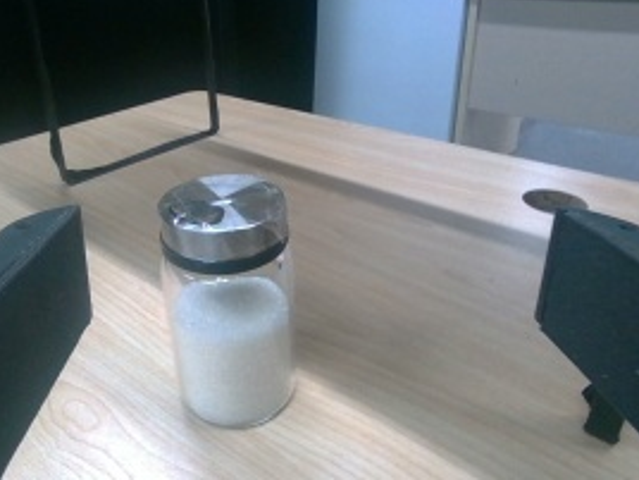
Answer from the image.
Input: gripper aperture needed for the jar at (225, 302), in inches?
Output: 2.9 inches
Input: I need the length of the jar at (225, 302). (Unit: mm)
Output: 154 millimeters
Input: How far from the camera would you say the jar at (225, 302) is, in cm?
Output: 28.8 centimeters
